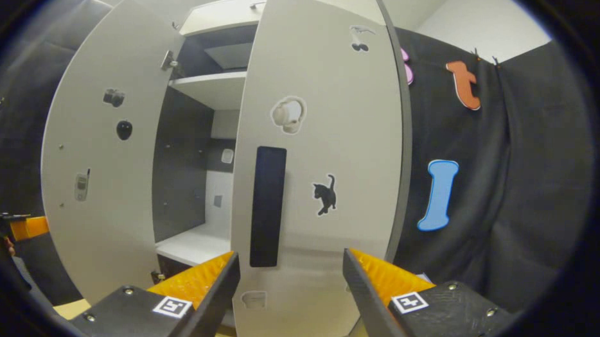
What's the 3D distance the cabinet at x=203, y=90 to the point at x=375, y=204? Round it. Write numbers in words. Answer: Forty-four centimetres
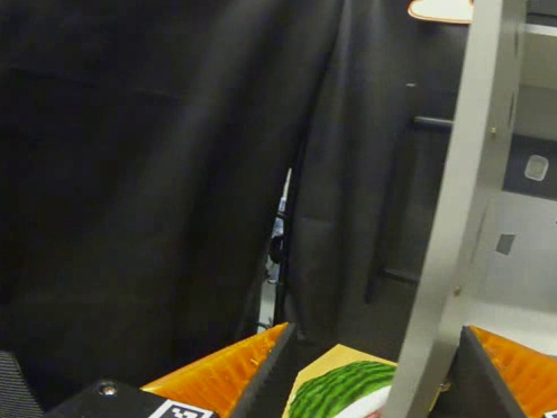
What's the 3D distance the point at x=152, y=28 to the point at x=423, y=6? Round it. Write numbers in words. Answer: Sixty-four centimetres
